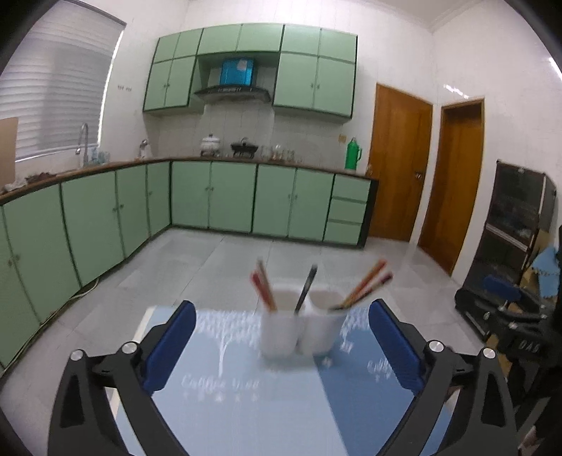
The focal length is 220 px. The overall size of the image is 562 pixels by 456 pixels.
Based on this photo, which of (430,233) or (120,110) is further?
(430,233)

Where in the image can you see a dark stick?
(306, 289)

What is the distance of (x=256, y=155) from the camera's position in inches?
90.29

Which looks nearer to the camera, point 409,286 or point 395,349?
point 395,349

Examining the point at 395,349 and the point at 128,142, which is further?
the point at 128,142

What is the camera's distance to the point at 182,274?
1.465 m

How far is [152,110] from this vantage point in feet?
6.396

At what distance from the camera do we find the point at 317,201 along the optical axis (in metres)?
2.104

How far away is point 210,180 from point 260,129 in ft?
2.943

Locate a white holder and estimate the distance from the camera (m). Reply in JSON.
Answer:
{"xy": [303, 330], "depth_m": 0.348}

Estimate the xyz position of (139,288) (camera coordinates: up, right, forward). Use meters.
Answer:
(-0.397, -0.953, 1.198)

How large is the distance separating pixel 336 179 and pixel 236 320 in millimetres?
1828

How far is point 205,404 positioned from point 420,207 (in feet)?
10.382

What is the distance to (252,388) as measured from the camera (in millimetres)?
288

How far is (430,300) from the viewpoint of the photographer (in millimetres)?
1422

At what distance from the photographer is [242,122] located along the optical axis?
7.826 ft

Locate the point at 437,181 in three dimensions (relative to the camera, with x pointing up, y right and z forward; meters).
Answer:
(0.650, 2.098, 2.328)

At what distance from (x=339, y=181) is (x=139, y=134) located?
2.336 m

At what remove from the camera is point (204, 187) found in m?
2.115
